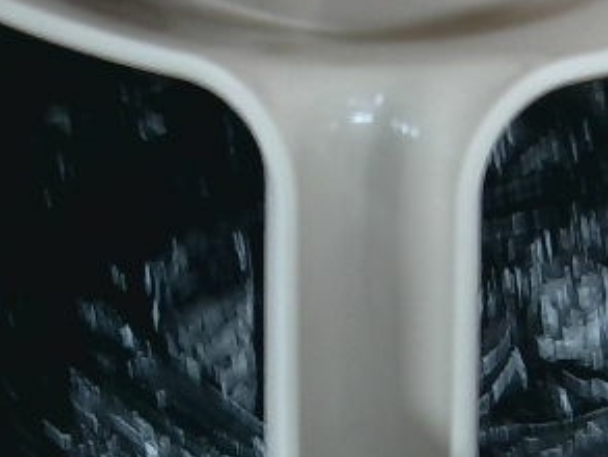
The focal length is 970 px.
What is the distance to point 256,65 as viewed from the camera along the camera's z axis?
0.502ft

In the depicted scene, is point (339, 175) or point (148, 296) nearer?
point (339, 175)

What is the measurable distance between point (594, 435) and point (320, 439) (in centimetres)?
24.9

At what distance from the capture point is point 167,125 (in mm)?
329

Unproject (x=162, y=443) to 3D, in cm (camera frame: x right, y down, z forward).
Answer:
(-4.8, 7.3, 32.5)

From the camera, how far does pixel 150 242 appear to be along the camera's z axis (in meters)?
0.328

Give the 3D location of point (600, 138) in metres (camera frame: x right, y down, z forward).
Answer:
(0.107, -0.032, 0.356)

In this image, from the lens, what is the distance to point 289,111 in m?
0.153

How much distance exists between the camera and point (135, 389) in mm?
324

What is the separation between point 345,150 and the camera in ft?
0.515

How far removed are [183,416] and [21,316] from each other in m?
0.064

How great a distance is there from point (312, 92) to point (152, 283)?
0.606 ft

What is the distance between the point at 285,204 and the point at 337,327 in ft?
0.069

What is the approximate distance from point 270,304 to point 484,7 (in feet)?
0.301

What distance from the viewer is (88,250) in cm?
32.1

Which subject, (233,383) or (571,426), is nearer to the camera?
(233,383)

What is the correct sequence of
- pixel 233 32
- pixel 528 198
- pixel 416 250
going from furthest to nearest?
pixel 528 198
pixel 233 32
pixel 416 250

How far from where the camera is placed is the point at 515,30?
0.194 metres

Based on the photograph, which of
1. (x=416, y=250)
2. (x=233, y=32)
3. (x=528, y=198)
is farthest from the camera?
(x=528, y=198)

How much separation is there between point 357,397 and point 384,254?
23 mm

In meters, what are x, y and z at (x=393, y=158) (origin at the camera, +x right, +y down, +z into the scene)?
(0.014, -0.011, 0.157)

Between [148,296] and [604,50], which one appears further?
[148,296]

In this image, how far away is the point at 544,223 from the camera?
361 millimetres
